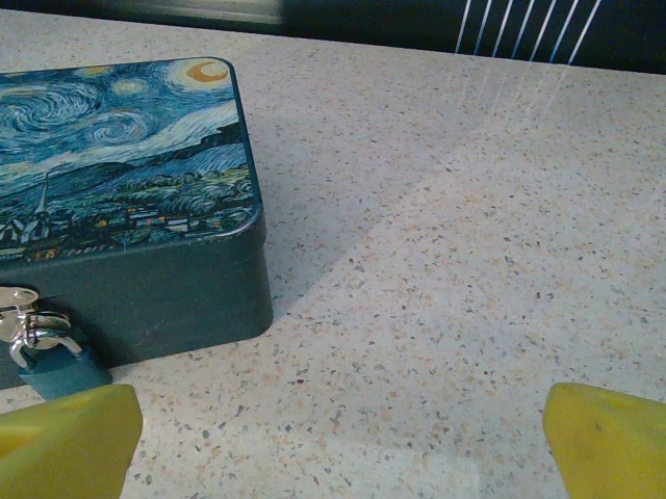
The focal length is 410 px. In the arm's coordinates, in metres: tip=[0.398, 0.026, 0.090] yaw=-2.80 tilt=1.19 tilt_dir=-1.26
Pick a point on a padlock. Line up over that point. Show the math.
Padlock: at (63, 369)
Spot straight below the gripper: (329, 485)
Gap right in the image ≈ -0.102 m
Gap up in the image ≈ 0.033 m
Image right, in the arm's axes = (cos(yaw), sin(yaw)) = (cos(-2.80), sin(-2.80)) = (-0.942, -0.335)
Image up, in the arm's axes = (-sin(yaw), cos(yaw)) = (0.335, -0.942)
Move = gap right × image right + gap up × image up = -0.102 × (-0.942, -0.335) + 0.033 × (0.335, -0.942) = (0.107, 0.003) m
Goal = tip + move = (0.398, 0.026) + (0.107, 0.003) = (0.505, 0.029) m
Length of the move = √(0.107² + 0.003²) = 0.107 m
Lined up already (within 0.02 m)? 0.107 ≥ 0.02, so no
